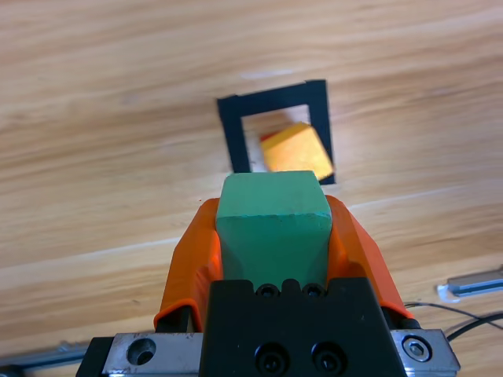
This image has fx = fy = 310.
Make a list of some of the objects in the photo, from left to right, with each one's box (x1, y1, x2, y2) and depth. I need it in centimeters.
black square frame: [217, 80, 336, 185]; 28.5 cm
orange block: [261, 123, 333, 180]; 22.0 cm

